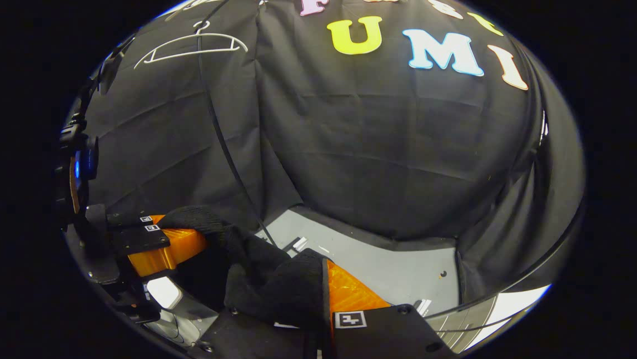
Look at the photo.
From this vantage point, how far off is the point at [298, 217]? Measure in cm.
115.2 centimeters
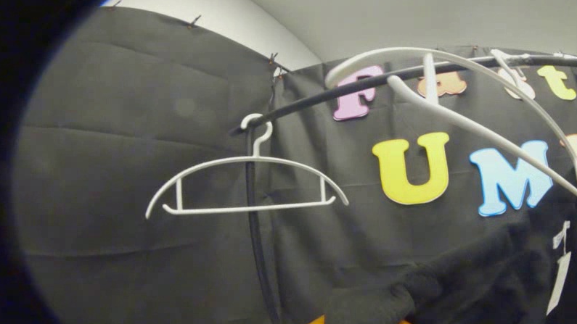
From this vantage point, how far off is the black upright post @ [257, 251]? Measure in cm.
42.9 centimeters
